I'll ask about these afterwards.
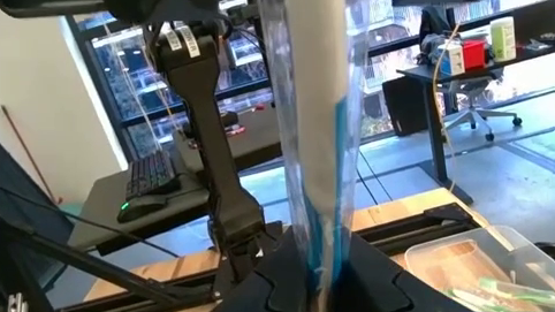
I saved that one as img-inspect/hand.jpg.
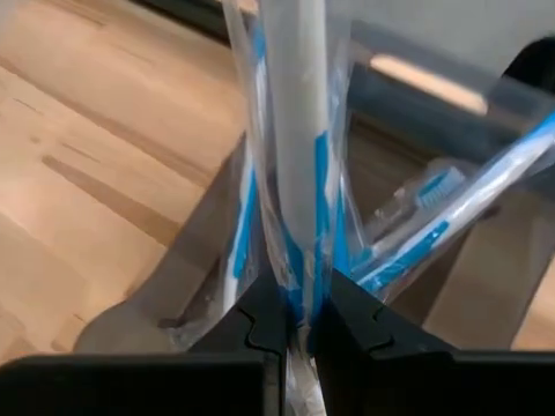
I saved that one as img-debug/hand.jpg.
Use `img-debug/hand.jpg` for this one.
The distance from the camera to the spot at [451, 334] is 0.20 m.
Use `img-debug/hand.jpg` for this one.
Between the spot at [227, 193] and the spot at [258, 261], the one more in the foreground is the spot at [258, 261].
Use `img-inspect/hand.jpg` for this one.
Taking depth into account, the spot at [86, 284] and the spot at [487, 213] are 2.66 m apart.
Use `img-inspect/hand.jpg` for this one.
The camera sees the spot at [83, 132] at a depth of 3.44 m.
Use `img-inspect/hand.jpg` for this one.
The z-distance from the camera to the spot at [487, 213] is 2.14 m.
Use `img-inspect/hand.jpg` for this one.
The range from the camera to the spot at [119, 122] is 3.65 m.
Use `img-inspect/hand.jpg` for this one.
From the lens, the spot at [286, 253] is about 0.08 m away.
